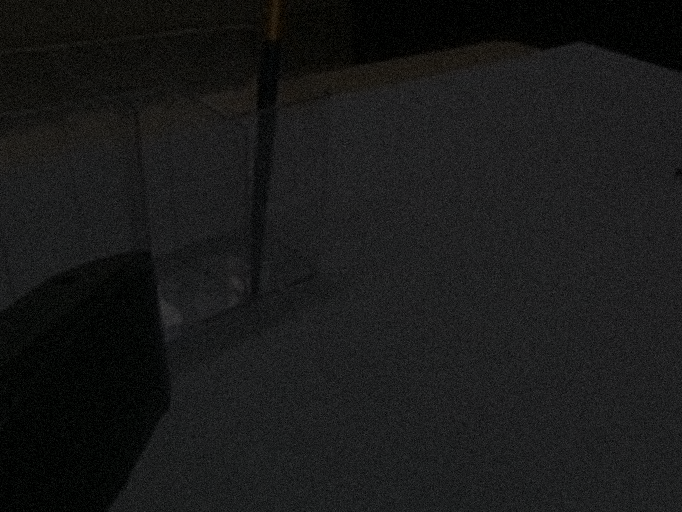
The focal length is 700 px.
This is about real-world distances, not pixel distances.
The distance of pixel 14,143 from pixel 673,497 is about 9 in.
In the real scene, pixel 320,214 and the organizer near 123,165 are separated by 4 in, point to point.
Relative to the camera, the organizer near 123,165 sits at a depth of 9 in.
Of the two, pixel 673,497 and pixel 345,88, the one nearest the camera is pixel 673,497.
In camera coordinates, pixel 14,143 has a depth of 8 in.
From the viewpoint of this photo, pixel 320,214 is 12 in away.
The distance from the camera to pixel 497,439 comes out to 10 in.
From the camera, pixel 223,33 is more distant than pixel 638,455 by 3 in.
